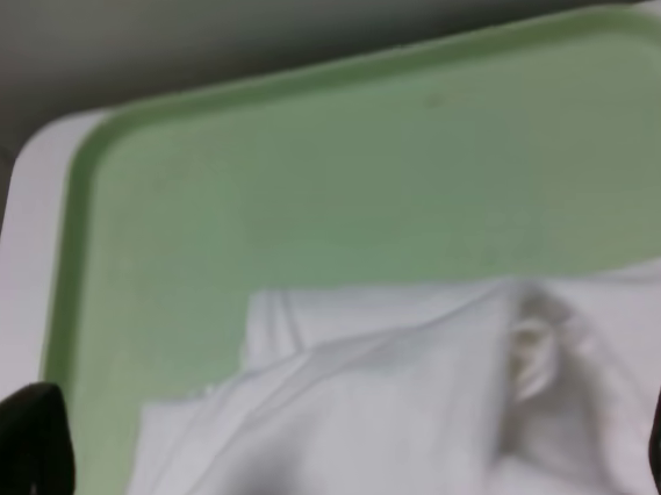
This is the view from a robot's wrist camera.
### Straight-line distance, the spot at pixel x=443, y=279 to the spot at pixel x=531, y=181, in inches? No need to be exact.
I get 2 in.

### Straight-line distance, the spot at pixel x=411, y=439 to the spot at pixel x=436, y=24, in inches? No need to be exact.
I get 9 in.

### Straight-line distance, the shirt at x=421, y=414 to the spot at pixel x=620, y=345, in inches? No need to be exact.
I get 3 in.

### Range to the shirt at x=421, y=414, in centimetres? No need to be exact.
Roughly 27 cm.

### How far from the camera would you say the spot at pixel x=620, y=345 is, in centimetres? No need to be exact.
I'd say 26 cm.

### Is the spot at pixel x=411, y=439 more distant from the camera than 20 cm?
yep

